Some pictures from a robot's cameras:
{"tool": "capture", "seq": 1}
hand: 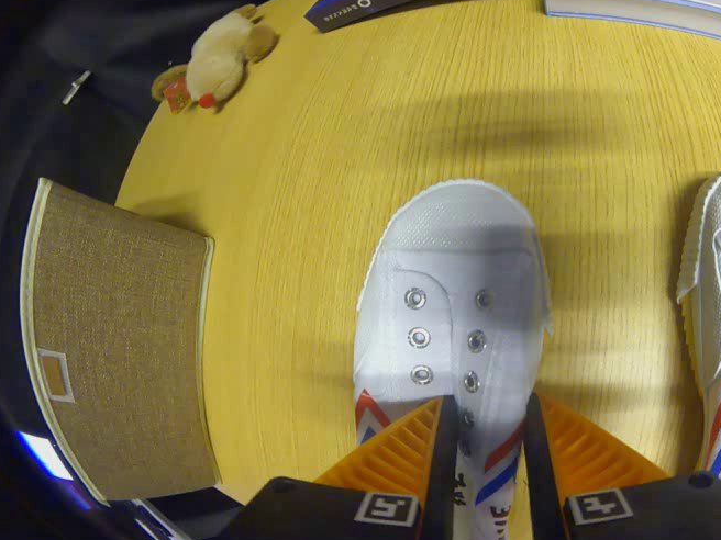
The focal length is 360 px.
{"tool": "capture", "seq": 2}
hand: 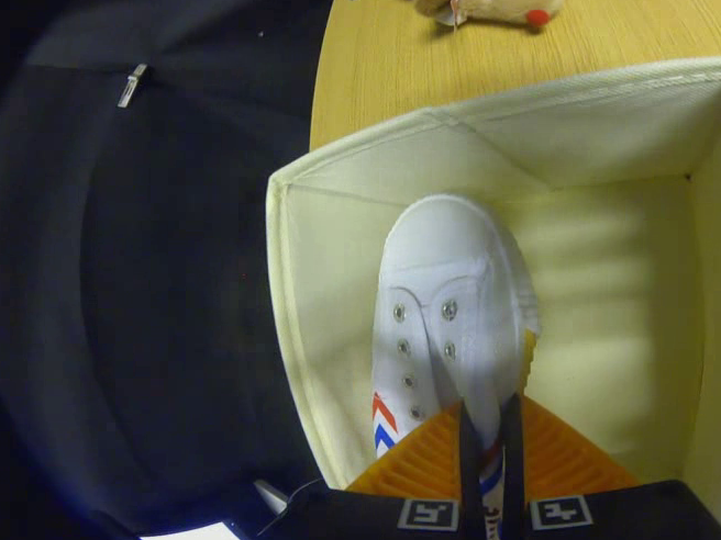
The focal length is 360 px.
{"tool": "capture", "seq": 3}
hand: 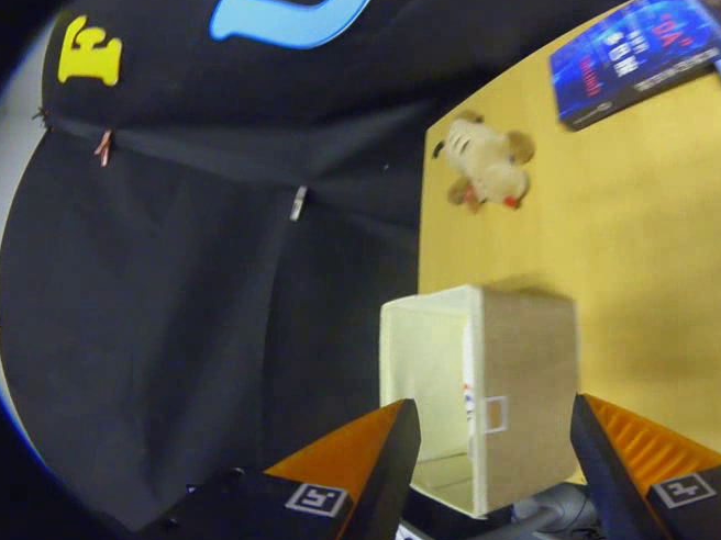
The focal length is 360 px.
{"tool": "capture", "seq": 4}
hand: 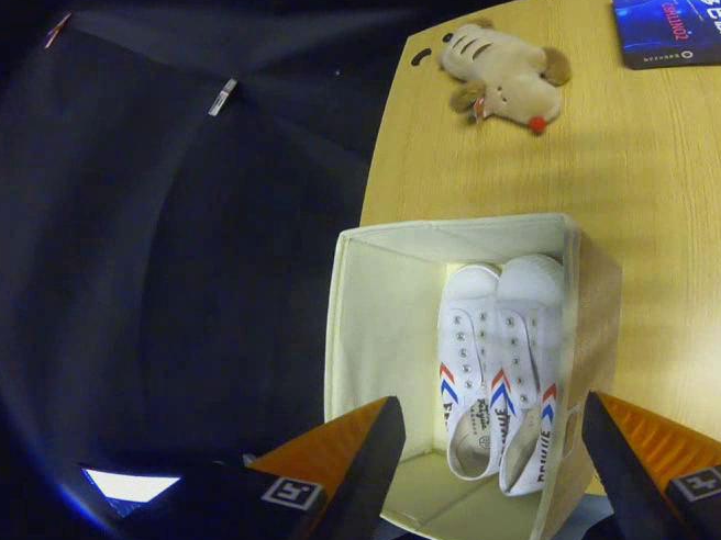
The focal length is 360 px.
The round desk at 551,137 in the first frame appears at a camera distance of 0.176 m.
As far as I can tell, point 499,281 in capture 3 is 0.523 m from the camera.
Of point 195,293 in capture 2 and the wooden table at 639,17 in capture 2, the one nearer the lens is the wooden table at 639,17 in capture 2.
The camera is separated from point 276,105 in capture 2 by 0.809 m.
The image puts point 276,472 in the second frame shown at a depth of 0.744 m.
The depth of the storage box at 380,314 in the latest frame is 0.326 m.
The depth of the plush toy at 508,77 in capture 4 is 0.334 m.
